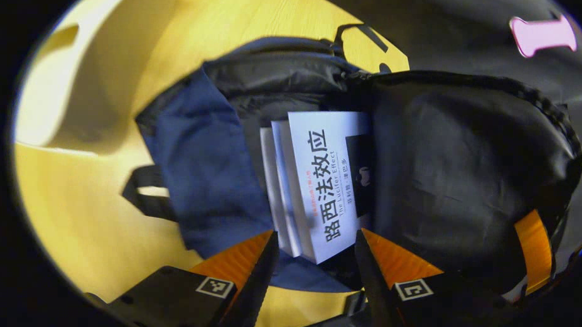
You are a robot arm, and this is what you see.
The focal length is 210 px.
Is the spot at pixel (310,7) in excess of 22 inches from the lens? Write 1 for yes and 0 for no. 0
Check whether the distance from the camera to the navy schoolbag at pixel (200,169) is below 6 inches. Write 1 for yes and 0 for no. 0
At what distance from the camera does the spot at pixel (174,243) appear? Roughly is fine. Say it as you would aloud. eight inches
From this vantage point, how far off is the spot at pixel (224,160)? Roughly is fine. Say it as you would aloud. eight inches
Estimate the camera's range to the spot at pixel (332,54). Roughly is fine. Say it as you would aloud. eleven inches
